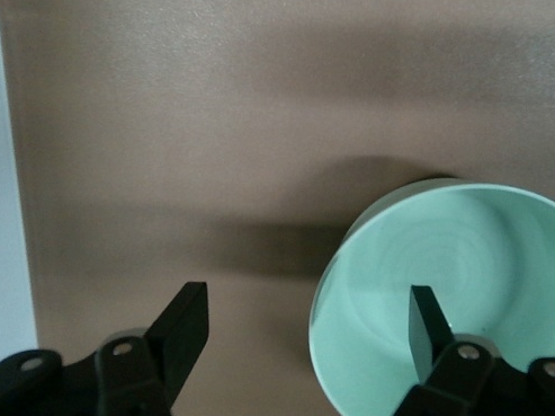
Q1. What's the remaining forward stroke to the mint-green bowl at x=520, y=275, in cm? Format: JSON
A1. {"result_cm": 4.3}

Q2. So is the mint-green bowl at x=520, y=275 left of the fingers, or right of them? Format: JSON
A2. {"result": "right"}

